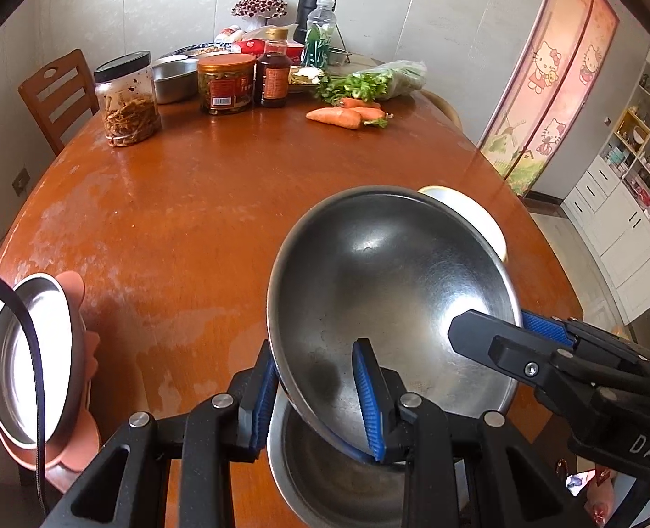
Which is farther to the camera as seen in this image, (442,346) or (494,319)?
(442,346)

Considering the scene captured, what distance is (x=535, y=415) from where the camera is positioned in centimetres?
19.6

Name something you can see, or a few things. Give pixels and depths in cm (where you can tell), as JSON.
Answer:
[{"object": "pink dish", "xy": [80, 443]}, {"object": "large steel bowl", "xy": [390, 275], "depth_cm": 13.9}, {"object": "round wooden table", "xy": [211, 210], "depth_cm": 27.4}, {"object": "steel basin", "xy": [175, 80], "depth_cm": 37.9}]

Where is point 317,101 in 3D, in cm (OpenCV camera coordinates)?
(-1.2, -31.9, 48.8)

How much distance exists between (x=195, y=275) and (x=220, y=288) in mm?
27

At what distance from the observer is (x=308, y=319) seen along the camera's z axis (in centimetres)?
12.1

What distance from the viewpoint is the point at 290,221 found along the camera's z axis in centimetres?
28.3

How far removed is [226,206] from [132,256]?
0.365 feet

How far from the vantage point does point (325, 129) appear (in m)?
0.418

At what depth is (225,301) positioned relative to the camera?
21.8cm

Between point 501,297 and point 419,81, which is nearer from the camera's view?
point 501,297

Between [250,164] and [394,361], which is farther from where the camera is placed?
[250,164]

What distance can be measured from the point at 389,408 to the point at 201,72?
497 mm

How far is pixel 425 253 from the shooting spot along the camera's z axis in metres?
0.138

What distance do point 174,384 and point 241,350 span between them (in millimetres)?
59

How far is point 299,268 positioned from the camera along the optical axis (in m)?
0.120

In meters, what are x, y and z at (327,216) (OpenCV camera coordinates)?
(0.001, -0.021, 0.123)

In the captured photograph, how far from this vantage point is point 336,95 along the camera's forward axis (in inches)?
18.26
